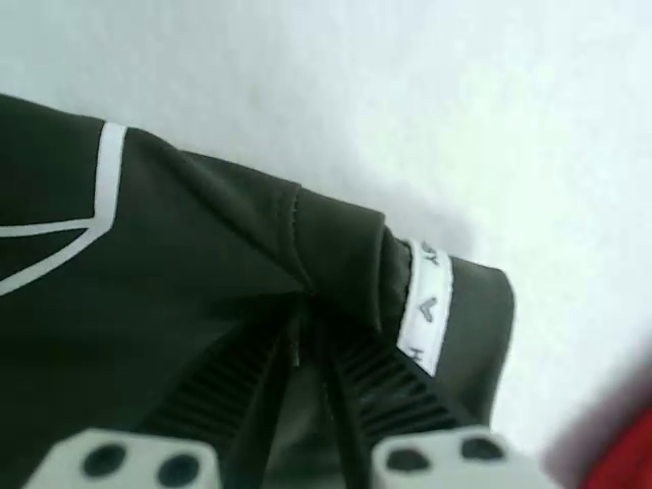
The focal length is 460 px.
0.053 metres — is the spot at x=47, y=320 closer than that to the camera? nope
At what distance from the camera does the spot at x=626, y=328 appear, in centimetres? Its depth is about 13 centimetres.
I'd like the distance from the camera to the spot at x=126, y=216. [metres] 0.12 metres.
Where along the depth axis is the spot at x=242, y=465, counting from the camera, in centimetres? Somewhere near 8 centimetres.
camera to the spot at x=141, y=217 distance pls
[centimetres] Approximately 12 centimetres.
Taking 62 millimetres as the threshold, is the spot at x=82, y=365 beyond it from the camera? yep
